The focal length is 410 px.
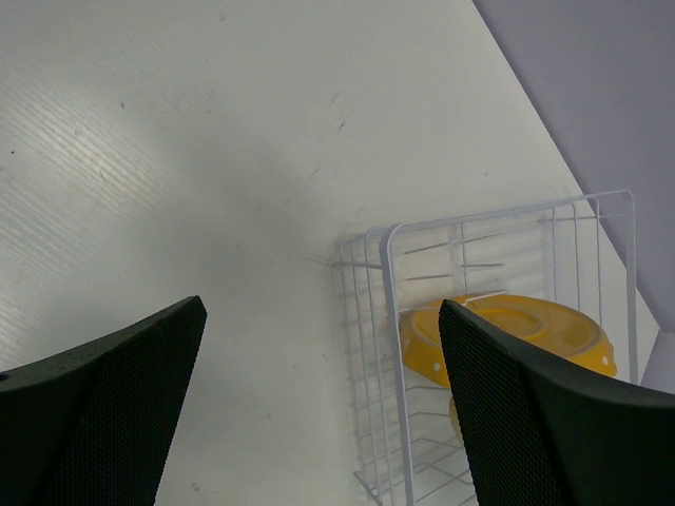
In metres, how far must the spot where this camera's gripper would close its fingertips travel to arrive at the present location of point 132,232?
0.227

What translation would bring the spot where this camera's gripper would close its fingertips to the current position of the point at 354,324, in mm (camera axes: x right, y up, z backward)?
(26, -54, -282)

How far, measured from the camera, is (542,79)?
0.543m

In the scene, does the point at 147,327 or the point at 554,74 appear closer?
the point at 147,327

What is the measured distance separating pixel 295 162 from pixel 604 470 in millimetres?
357

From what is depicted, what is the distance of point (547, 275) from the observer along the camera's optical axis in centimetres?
61.6

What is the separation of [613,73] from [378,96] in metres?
0.294

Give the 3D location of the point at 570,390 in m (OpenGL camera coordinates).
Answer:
(0.040, -0.023, -0.070)

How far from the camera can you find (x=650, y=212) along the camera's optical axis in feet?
2.046

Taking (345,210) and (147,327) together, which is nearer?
(147,327)

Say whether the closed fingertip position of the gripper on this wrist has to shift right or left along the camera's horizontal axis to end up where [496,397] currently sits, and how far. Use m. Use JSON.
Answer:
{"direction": "right", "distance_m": 0.044}

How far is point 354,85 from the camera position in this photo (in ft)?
1.370

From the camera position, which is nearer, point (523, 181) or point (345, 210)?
point (345, 210)

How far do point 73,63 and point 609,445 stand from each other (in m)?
0.363

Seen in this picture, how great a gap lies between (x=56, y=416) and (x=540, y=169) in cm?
64.5

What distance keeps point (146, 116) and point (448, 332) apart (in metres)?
0.290

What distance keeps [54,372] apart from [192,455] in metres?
0.313

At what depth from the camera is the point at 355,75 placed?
41.7 cm

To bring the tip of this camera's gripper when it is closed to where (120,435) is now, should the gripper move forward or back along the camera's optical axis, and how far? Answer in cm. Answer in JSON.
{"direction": "back", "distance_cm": 5.6}

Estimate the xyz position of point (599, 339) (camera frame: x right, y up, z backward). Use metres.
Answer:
(0.222, -0.071, -0.344)

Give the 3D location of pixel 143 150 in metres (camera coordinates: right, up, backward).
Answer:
(-0.149, 0.082, -0.318)

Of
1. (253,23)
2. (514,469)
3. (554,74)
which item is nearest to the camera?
(514,469)

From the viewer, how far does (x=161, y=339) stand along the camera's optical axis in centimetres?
11.5

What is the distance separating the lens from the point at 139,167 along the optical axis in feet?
1.038

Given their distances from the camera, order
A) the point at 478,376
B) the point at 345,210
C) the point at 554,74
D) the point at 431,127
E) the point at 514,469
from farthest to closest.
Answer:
the point at 554,74 > the point at 431,127 > the point at 345,210 > the point at 478,376 > the point at 514,469

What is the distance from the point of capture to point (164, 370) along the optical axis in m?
0.116

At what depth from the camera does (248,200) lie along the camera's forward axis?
364mm
